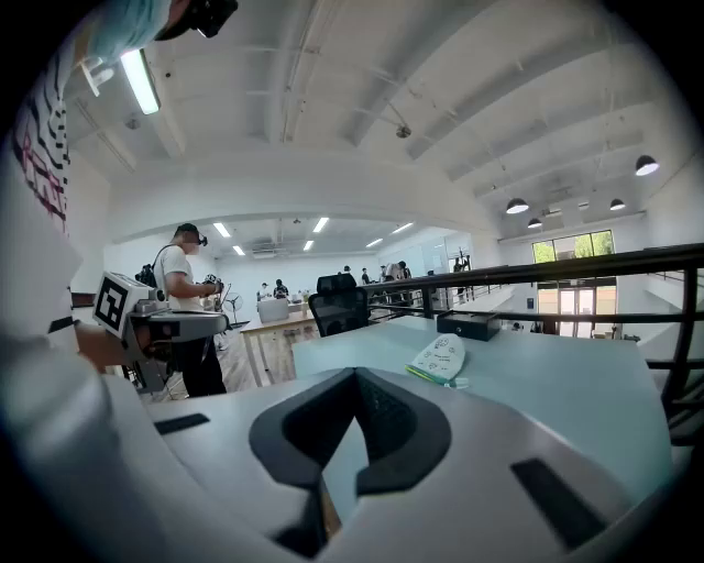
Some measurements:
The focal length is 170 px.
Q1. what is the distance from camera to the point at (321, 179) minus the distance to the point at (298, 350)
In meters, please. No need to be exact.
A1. 1.8 m

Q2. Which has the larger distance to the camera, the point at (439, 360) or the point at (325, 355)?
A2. The point at (325, 355)

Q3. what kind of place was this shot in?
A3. A large white indoor workspace

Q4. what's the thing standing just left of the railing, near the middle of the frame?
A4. It's a black office chair with a mesh back.

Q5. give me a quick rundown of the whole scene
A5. A gripper with dark jaws is held over a pale table in a big, bright room with a curved white ceiling. A person in a white t-shirt and dark trousers stands on the left, near a device with a black-and-white square marker. More people and desks are visible in the background, and a black railing runs along the right.

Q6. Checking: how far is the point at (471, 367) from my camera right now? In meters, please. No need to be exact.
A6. 0.4 m

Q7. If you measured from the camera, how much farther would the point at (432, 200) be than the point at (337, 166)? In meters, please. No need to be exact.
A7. 0.9 m

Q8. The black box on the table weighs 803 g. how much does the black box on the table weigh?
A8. The black box weighs 803 g.

